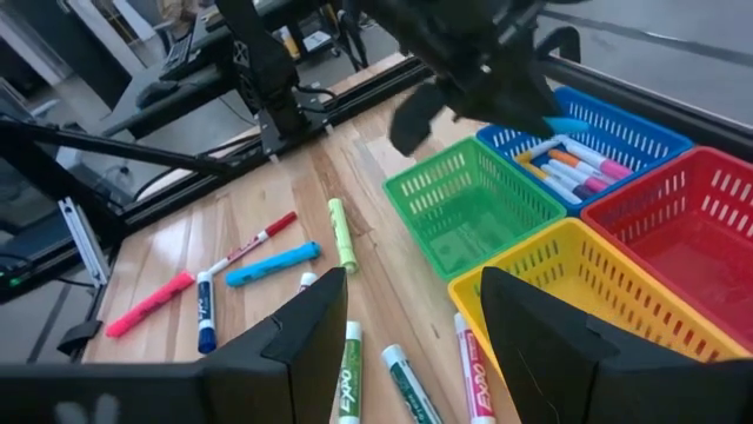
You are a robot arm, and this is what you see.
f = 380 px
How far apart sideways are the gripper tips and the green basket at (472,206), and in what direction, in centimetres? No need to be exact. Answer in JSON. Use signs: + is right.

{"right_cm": 9}

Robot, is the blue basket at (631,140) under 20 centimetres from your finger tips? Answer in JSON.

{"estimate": false}

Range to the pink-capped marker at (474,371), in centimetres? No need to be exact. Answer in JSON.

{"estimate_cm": 28}

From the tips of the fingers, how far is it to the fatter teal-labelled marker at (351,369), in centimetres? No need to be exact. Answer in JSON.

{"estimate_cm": 23}

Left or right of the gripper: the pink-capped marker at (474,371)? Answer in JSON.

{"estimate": "right"}

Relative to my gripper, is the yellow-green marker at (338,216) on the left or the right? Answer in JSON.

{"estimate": "left"}

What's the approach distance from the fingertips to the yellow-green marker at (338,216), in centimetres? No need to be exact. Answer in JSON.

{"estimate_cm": 33}

